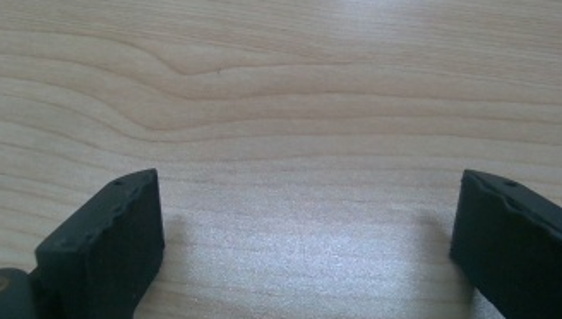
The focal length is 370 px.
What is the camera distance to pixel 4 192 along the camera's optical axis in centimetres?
11.1

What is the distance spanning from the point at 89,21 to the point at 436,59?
13.6cm

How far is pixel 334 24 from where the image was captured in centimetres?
15.0

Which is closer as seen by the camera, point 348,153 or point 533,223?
point 533,223

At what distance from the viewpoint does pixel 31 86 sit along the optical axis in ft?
0.428

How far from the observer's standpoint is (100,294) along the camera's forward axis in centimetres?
6.3

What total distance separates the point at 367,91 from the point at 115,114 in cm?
8.8

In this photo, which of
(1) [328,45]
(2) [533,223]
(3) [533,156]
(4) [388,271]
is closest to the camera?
(2) [533,223]

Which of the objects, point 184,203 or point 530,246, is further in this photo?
point 184,203

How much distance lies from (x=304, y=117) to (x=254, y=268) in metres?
0.053

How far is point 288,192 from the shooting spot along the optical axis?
4.46 inches

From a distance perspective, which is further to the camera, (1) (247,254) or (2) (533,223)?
(1) (247,254)

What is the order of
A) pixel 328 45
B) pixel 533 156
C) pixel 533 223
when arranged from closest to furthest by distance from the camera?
pixel 533 223 → pixel 533 156 → pixel 328 45

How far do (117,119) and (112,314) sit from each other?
0.247 feet

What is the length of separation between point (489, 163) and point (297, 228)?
0.067 meters

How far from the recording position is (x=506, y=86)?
137 mm

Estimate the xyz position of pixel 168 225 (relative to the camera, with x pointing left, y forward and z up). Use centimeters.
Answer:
(3.3, 10.8, -1.9)

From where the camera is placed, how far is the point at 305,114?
0.420 ft

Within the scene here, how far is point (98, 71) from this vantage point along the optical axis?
13.5cm

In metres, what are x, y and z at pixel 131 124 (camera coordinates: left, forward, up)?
(0.050, 0.124, 0.012)

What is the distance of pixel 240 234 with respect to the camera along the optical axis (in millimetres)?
107

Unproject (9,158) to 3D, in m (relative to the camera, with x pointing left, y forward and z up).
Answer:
(0.086, 0.116, 0.000)

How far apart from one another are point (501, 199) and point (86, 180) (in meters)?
0.111
